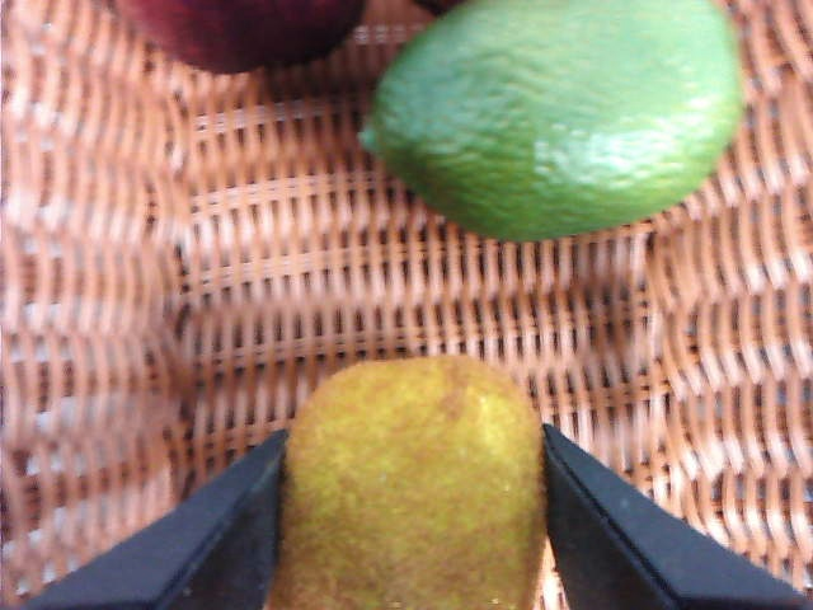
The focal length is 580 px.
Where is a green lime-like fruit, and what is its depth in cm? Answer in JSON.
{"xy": [559, 116], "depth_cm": 11.6}
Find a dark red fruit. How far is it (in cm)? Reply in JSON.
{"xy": [240, 24], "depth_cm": 12.7}
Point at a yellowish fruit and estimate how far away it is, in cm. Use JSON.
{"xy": [413, 488], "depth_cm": 9.5}
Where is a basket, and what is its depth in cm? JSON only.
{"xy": [153, 319], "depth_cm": 14.5}
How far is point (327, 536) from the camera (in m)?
0.097
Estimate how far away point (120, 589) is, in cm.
7.0
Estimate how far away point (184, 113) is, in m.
0.158
